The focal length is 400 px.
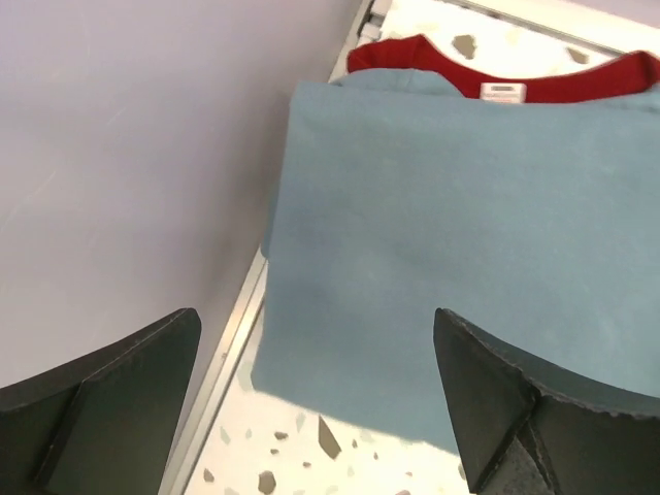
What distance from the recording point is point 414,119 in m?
0.239

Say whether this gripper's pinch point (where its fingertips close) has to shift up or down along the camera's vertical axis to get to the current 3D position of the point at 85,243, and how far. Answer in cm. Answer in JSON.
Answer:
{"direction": "up", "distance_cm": 2.7}

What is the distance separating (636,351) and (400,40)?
24.6cm

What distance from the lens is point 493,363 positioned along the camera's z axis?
0.308ft

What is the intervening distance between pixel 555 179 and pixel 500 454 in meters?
0.196

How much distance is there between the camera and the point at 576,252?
0.237 m

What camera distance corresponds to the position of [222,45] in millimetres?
193

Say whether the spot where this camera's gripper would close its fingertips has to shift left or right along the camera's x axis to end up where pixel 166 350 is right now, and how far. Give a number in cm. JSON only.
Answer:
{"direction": "left", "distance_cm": 4.2}

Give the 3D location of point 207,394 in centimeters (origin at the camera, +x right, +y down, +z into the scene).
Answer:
(-10.0, 11.1, 31.1)

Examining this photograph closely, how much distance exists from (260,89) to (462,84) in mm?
137

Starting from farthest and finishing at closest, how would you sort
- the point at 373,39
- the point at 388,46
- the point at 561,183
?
the point at 373,39 → the point at 388,46 → the point at 561,183

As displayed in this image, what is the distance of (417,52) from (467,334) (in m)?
0.228

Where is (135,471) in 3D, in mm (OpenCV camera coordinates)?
(-51, 56, 100)

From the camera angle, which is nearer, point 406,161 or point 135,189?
point 135,189

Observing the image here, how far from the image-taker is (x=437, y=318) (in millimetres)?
142

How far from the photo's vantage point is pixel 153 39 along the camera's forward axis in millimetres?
155

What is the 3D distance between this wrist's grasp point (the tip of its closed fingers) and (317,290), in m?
0.109

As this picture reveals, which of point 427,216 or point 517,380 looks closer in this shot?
point 517,380

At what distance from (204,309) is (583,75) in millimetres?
294

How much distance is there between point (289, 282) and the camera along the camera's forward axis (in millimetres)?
260

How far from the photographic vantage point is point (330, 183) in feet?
0.817

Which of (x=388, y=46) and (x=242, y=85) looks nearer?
(x=242, y=85)

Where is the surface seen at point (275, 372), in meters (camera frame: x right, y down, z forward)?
(-0.041, 0.082, 0.270)

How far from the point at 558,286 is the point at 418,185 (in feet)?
0.338

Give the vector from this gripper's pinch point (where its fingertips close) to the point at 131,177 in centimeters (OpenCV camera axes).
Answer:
(-7.8, -5.5, 2.0)

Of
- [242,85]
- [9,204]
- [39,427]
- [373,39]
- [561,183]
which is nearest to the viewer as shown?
[39,427]

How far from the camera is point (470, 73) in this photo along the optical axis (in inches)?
10.74
